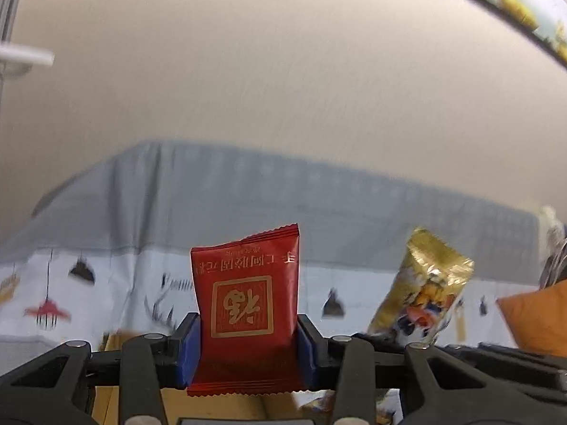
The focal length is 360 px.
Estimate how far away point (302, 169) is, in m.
0.874
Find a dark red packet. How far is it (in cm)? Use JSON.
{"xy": [247, 282], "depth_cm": 13.3}
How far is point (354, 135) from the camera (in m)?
0.987
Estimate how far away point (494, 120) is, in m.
1.046
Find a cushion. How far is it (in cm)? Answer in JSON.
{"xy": [546, 318], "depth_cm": 86.7}
